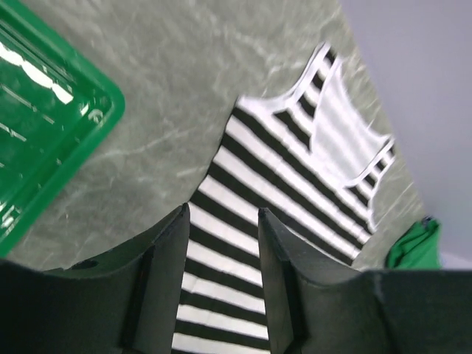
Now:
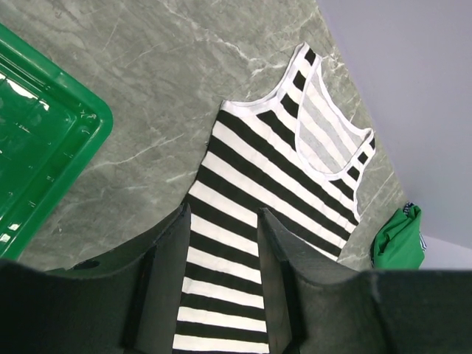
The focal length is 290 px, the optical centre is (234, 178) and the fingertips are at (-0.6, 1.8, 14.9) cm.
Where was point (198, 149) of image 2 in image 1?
[211, 144]
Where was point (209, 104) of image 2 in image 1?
[224, 99]
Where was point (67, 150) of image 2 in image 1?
[78, 135]
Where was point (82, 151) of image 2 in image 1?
[91, 136]
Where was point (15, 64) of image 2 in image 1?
[33, 45]
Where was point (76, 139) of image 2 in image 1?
[87, 123]
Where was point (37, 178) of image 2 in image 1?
[47, 162]
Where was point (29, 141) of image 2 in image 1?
[41, 124]
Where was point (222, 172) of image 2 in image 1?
[233, 169]
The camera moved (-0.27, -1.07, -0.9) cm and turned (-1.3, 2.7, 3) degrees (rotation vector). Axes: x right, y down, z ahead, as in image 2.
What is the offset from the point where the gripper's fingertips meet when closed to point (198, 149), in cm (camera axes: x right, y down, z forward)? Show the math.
In image 1: (211, 144)
Lens distortion: small
With the camera's turn undone = (211, 144) rotated by (1.3, -2.7, -3) degrees = (195, 139)
Parallax in y = 139 - 149 = -10 px
Pixels from centre = 139 - 178 = -39 px
Depth = (focal length · move down - pixels from centre · move ahead) / parallax = (290 · (-1.07) - (-39) · (-0.9)) / (-10) = (-310.3 - 35.1) / (-10) = -345.4 / (-10) = 34.5 cm
Right of the camera ≈ -4.3 cm
Down from the camera ≈ -3.6 cm
From the fingertips = (right, down, depth) - fingertips = (-4.3, -3.6, 34.5) - (-0.6, 1.8, 14.9) = (-3.7, -5.4, 19.6) cm
Between the fingers? no
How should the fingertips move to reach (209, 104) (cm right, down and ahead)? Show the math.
In image 1: (224, 99)
Lens distortion: small
With the camera's turn undone = (224, 99) rotated by (1.3, -2.7, -3) degrees = (206, 93)
Parallax in y = 93 - 104 = -11 px
Pixels from centre = 93 - 178 = -85 px
Depth = (focal length · move down - pixels from centre · move ahead) / parallax = (290 · (-1.07) - (-85) · (-0.9)) / (-11) = (-310.3 - 76.5) / (-11) = -386.8 / (-11) = 35.2 cm
Right of the camera ≈ -3.1 cm
Down from the camera ≈ -9.1 cm
From the fingertips = (right, down, depth) - fingertips = (-3.1, -9.1, 35.2) - (-0.6, 1.8, 14.9) = (-2.5, -10.9, 20.3) cm
Between the fingers? no
